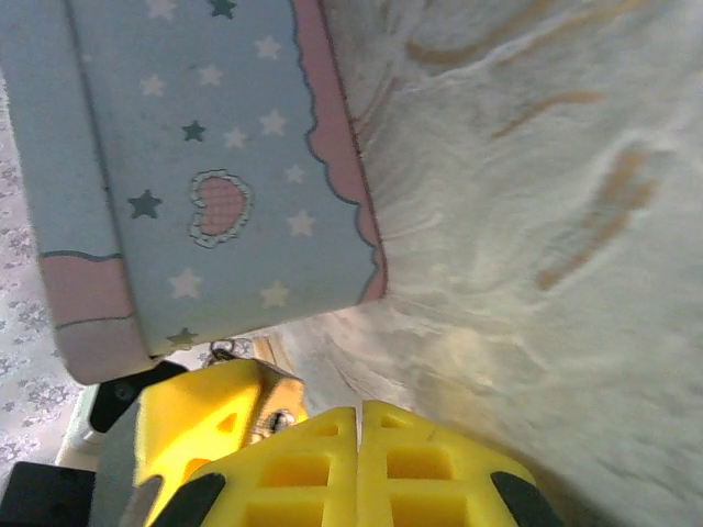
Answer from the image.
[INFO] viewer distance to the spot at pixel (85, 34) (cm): 9.4
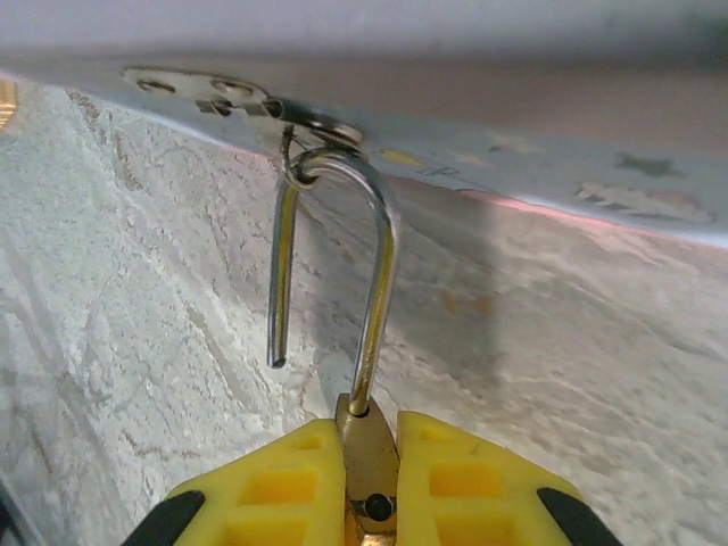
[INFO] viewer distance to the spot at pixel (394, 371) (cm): 10.9
